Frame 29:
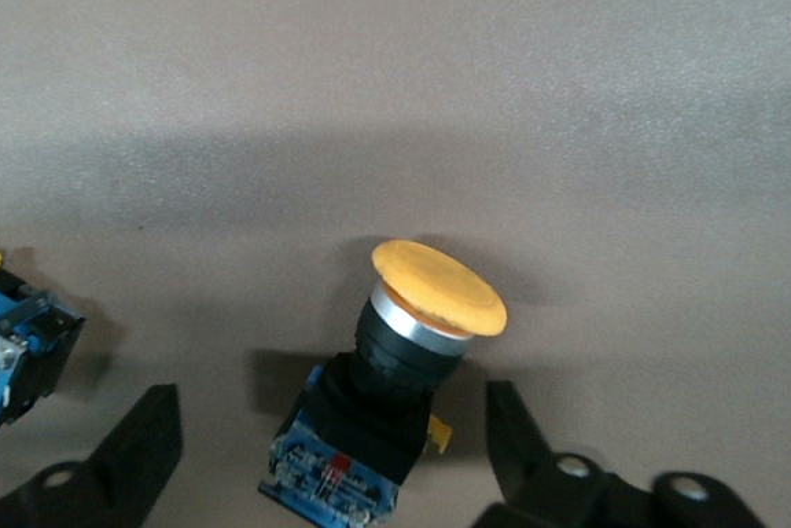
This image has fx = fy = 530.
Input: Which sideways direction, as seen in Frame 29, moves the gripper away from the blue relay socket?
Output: Right.
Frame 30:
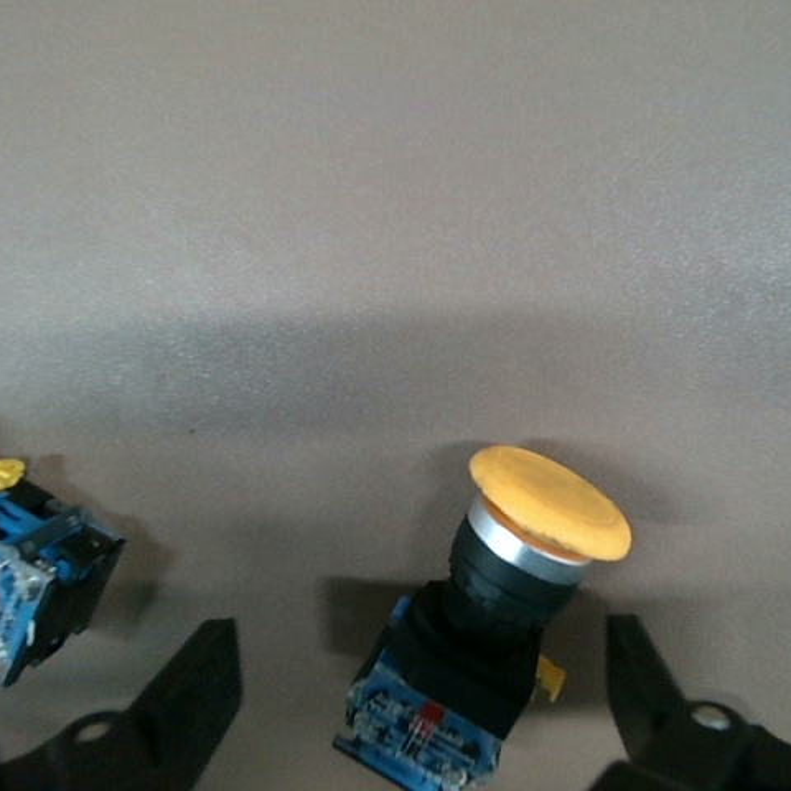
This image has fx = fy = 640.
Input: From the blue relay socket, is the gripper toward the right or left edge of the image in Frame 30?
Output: Right.
